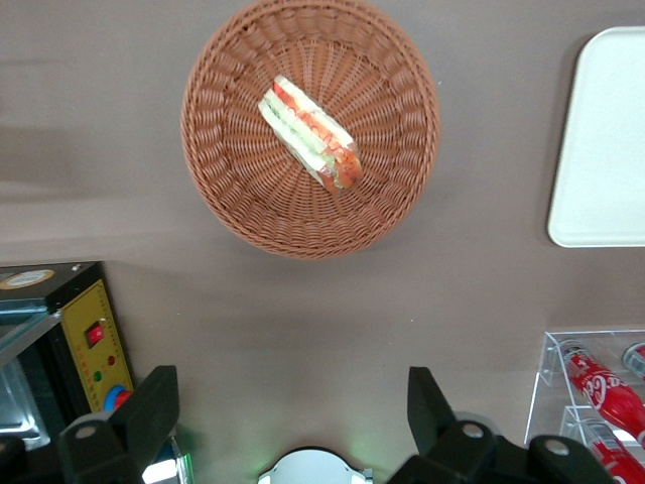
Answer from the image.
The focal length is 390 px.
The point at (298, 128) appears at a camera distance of 15.9 inches.
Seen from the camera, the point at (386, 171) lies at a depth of 19.5 inches.
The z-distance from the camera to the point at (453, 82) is 18.5 inches.
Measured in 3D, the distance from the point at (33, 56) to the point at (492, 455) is 24.0 inches.
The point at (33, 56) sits 18.5 inches from the camera.
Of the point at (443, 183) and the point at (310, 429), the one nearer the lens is the point at (443, 183).
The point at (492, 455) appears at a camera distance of 3.8 inches.
